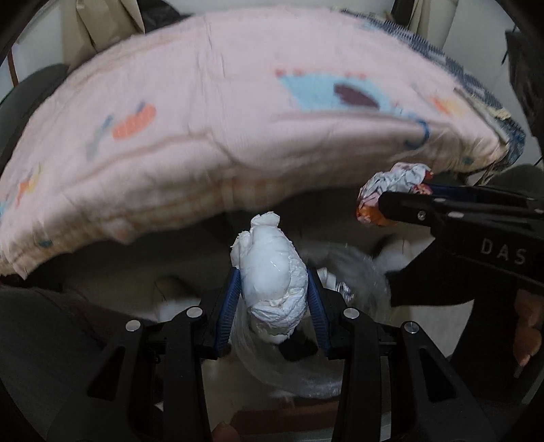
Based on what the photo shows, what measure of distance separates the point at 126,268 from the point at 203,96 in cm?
51.2

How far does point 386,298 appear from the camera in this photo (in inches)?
11.84

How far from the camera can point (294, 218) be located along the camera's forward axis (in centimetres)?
54.8

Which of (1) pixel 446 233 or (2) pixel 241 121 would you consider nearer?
(1) pixel 446 233

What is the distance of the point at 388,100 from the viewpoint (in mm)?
166

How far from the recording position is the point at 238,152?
0.132m

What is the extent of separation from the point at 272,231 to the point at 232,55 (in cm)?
23.7

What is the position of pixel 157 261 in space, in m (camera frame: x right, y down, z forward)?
(-0.292, 0.104, 0.474)

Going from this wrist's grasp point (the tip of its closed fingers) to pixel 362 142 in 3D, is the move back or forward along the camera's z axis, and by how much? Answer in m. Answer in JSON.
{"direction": "forward", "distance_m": 0.020}

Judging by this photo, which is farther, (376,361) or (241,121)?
(241,121)

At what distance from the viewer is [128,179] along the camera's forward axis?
122mm

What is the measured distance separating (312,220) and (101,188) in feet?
1.602

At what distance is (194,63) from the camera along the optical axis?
20.0 cm

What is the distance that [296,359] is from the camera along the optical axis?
0.349m

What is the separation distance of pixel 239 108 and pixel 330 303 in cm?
14.8

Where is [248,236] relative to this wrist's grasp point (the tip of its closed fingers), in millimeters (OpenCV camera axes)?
(-14, -25, 1)

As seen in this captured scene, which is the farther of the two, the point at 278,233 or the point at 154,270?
the point at 154,270

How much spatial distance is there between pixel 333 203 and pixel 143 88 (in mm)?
516

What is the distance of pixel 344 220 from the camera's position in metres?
0.544

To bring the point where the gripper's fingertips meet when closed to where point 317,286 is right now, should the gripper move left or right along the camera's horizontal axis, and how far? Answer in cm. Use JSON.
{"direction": "right", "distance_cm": 2.3}

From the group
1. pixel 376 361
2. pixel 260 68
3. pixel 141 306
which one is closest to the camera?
pixel 376 361

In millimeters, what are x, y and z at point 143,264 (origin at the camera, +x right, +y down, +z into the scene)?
(-334, 113, 469)

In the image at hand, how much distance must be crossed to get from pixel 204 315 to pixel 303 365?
1.180ft

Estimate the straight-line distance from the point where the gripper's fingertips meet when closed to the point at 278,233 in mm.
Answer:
28

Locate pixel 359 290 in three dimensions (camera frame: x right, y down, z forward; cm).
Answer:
(16.7, 13.2, 35.7)

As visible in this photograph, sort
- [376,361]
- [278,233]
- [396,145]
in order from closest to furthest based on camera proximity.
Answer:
1. [376,361]
2. [278,233]
3. [396,145]

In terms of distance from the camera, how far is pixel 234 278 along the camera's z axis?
10.8 centimetres
